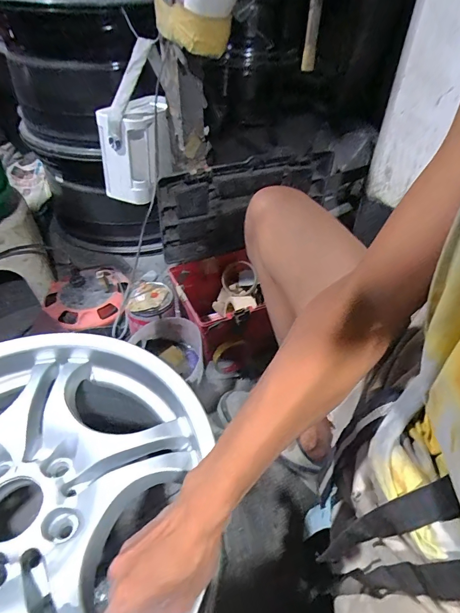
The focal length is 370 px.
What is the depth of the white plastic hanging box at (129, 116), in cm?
69.6
